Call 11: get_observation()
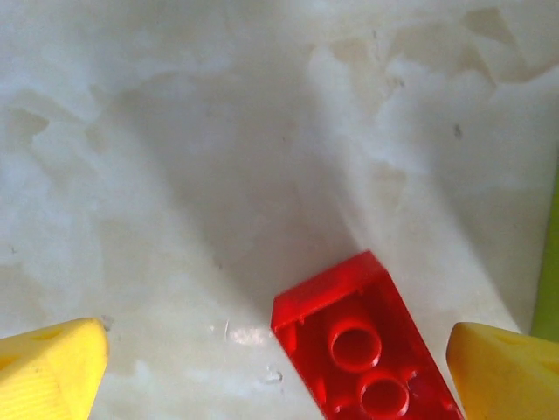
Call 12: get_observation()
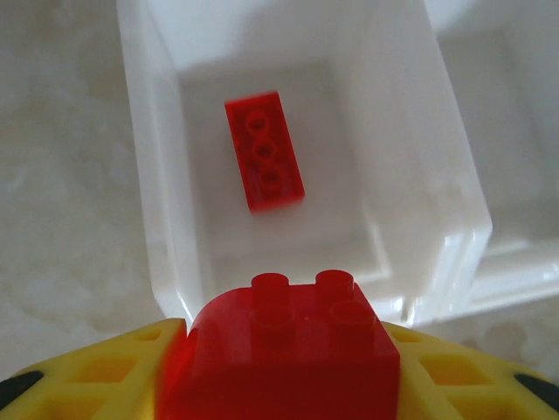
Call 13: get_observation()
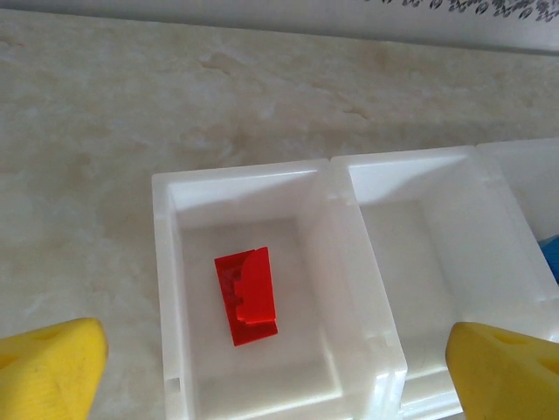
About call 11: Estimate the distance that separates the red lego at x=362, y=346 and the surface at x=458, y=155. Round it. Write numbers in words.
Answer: six centimetres
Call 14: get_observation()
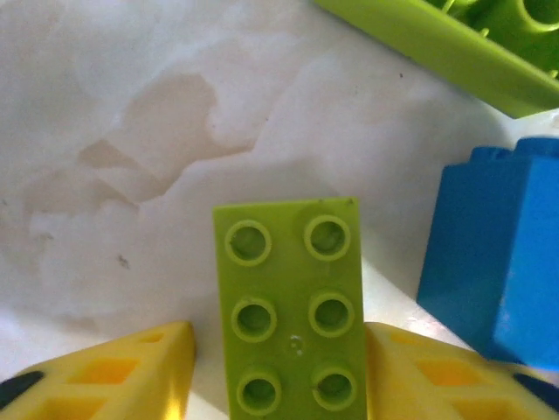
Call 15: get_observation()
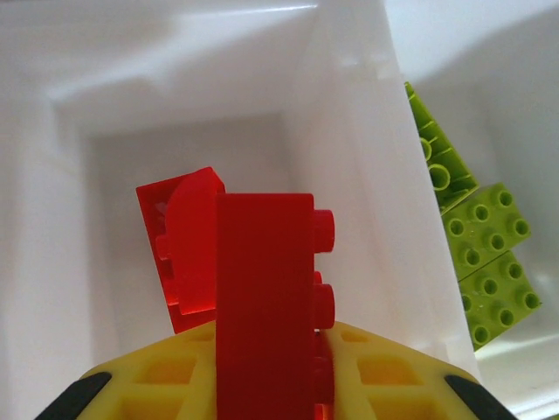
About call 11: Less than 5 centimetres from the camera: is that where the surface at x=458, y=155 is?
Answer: nope
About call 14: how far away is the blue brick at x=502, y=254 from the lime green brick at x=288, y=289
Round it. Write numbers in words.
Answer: four centimetres
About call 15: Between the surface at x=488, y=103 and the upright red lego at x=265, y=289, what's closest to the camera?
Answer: the upright red lego at x=265, y=289
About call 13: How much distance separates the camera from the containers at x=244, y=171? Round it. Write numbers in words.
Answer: twenty-three centimetres
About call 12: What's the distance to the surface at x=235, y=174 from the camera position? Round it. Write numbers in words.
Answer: twenty-one centimetres
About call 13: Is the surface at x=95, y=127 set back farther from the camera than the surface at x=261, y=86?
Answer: nope
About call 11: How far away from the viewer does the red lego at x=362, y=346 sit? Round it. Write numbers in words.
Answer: nine centimetres
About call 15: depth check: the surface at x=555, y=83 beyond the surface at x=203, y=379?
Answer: yep
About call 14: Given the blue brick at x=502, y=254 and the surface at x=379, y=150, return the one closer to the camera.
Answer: the blue brick at x=502, y=254
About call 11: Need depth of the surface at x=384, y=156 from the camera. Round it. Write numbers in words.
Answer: ten centimetres
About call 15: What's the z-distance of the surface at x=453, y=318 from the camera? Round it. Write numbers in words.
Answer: ten centimetres
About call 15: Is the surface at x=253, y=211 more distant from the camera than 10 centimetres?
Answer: nope
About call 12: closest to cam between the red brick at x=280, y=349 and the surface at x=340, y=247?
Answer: the red brick at x=280, y=349
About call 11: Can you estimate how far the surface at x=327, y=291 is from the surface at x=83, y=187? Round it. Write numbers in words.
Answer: eight centimetres
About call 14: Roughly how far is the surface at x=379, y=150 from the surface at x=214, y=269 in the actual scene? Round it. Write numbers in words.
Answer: five centimetres
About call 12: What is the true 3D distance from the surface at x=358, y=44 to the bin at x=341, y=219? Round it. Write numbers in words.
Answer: ten centimetres
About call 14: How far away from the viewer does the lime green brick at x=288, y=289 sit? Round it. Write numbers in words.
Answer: seven centimetres
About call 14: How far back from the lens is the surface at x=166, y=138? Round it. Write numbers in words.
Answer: nine centimetres
